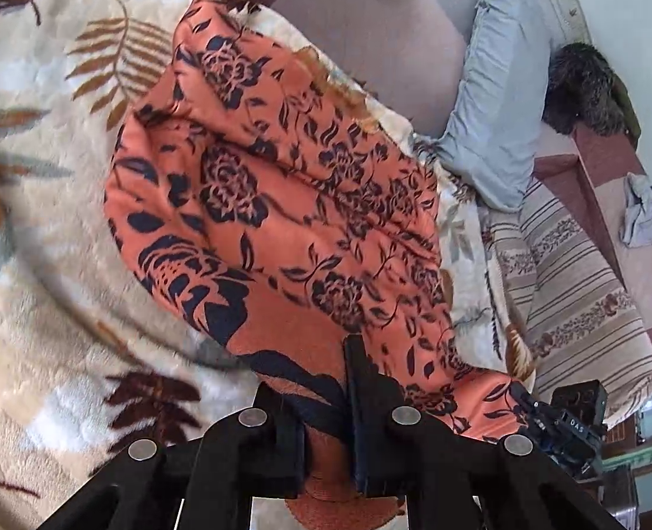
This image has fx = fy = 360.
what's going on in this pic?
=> A black gripper is at an orange cloth with a dark floral print, lying on a cream leaf-patterned blanket, with pillows and striped fabric behind it.
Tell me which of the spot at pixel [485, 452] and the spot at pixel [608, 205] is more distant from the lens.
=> the spot at pixel [608, 205]
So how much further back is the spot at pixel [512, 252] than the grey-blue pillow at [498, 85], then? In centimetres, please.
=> 22.5 cm
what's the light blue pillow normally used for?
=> resting your head on
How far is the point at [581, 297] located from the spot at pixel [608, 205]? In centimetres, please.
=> 32.3 cm
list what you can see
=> gripper jaws, floral cloth, leaf-patterned blanket, pillows, striped fabric, dark fluffy item
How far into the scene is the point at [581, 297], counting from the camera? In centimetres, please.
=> 85.2 cm
